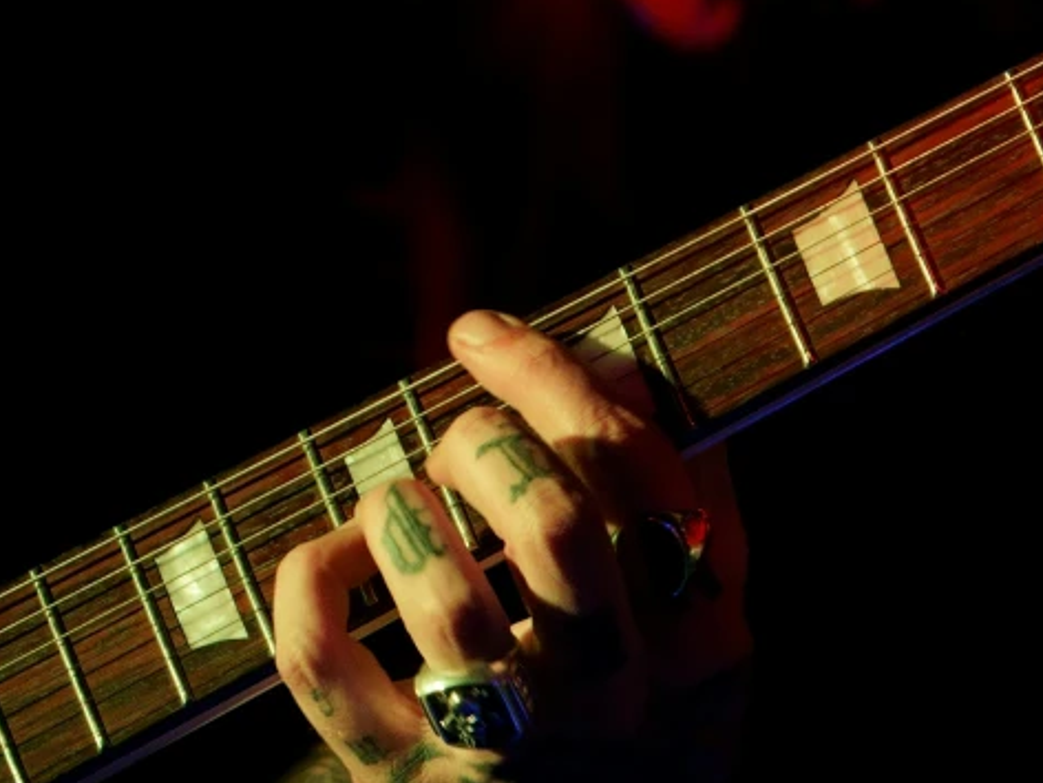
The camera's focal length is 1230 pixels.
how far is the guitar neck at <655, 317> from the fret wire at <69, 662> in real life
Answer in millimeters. 151
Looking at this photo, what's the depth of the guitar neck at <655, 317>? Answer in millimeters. 256
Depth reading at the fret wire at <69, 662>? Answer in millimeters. 278
